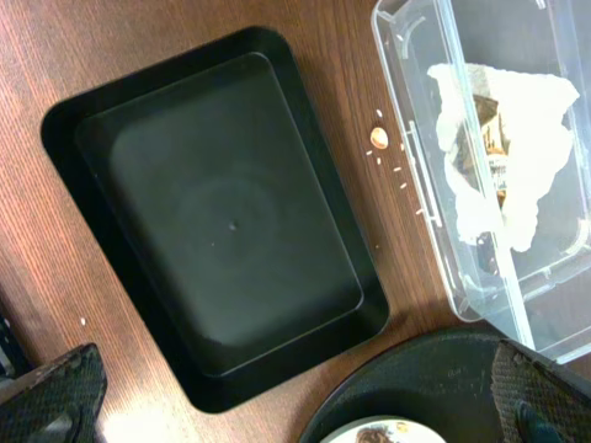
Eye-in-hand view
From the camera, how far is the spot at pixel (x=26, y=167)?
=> About 30.8 cm
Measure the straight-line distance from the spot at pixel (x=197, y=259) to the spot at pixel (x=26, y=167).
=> About 14.8 cm
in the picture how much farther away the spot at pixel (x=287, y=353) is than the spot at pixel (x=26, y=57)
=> About 7.7 cm
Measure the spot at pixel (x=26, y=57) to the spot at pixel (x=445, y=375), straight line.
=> About 47.3 cm
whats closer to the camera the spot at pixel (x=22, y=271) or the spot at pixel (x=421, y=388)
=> The spot at pixel (x=22, y=271)
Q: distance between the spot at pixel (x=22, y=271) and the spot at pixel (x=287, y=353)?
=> About 23.3 cm
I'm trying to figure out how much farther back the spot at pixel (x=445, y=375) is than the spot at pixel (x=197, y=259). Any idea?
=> About 7.1 cm
